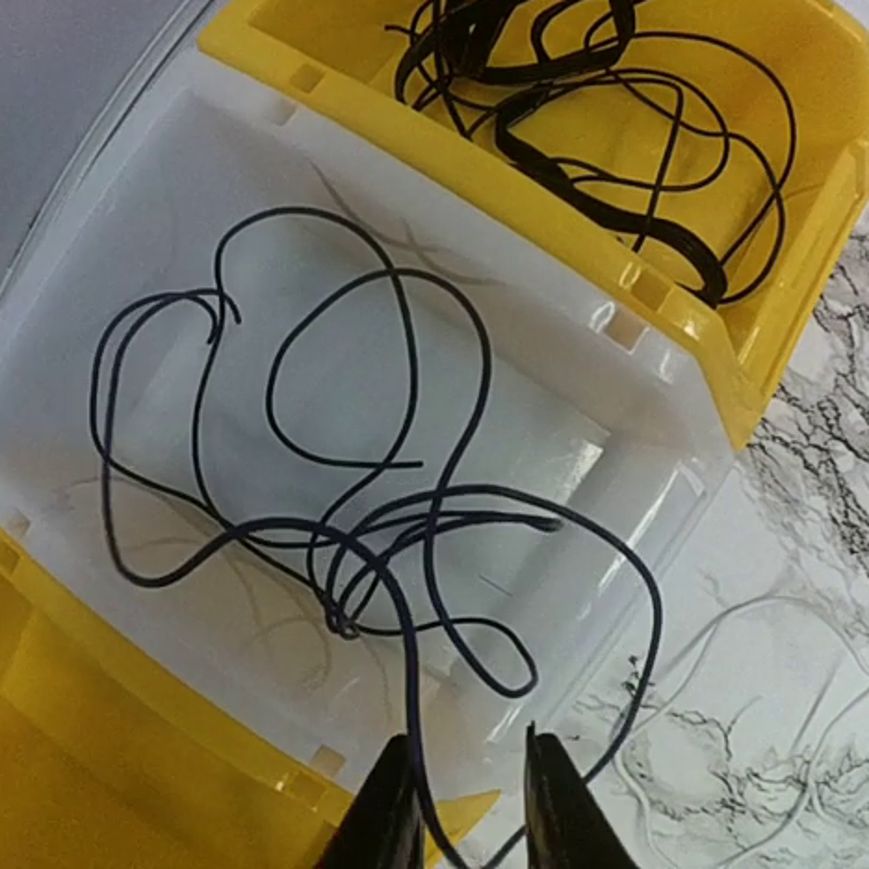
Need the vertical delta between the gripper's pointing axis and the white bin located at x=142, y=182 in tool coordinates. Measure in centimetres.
8.9 up
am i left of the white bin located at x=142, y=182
no
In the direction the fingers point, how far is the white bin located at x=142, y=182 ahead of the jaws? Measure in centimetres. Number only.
7.8
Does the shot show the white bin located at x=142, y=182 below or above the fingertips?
above
